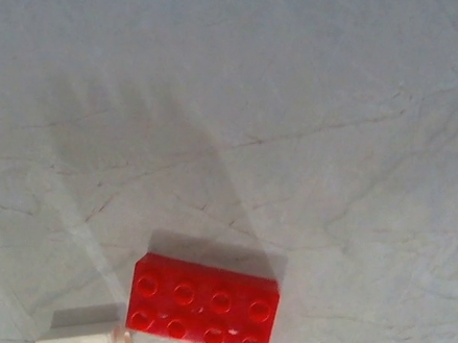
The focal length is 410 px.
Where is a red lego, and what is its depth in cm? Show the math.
Pixel: (191, 302)
Endpoints: (131, 289), (274, 321)
Span in the image = sqrt((274 - 131)^2 + (321 - 289)^2) = 147 px
True span ≈ 6.2 cm
Distance = focal length * true span / span in the image = 410 * 6.2 / 147 = 17.3 cm
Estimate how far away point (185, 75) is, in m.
0.181
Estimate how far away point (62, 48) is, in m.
0.186
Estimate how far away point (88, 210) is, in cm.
19.6
